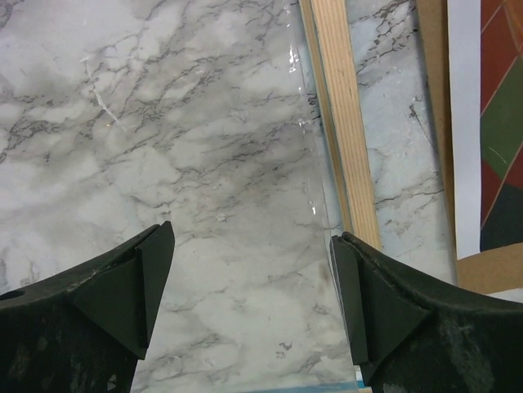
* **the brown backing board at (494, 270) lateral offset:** right by 15.8 centimeters
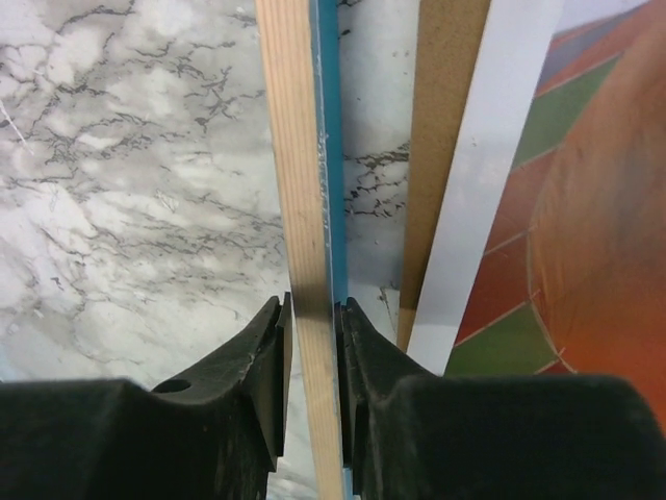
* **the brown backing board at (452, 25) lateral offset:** right by 3.6 centimeters
